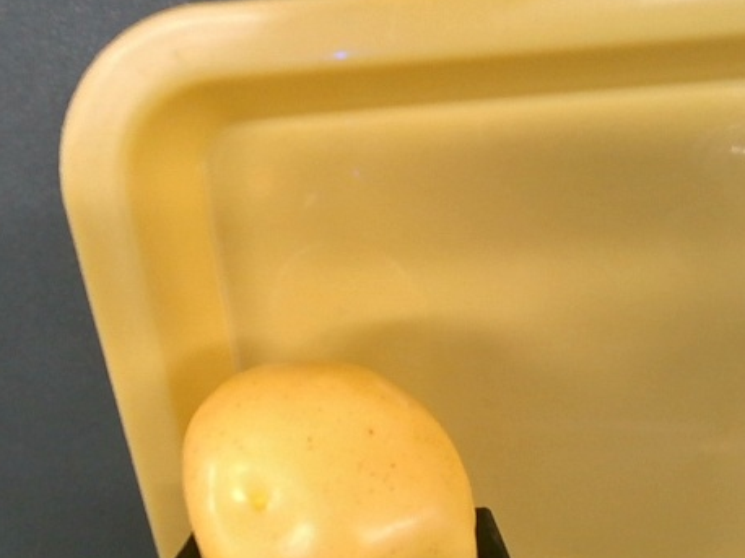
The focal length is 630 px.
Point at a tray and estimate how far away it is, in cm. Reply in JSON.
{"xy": [592, 205], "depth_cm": 16.4}
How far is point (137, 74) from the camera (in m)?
0.131
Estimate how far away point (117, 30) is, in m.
0.150
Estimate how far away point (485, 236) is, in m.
0.165
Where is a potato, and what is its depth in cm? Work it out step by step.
Location: (326, 483)
Edges: (196, 537), (474, 537)
Apparent size = 474 - 196 = 278 px
Actual size ≈ 5.4 cm
Distance from the camera = focal length * actual size / apparent size = 630 * 5.4 / 278 = 12.2 cm
